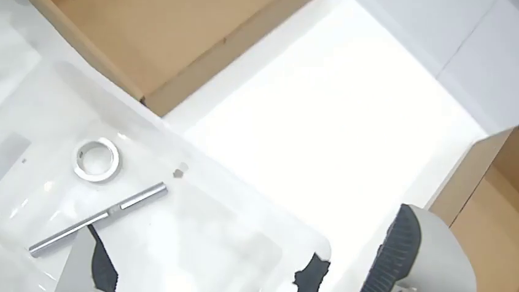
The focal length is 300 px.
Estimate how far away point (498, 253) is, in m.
0.393
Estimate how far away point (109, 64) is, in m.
0.280
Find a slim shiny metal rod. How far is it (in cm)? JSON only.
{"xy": [156, 191], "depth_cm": 32.7}
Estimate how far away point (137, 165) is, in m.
0.332
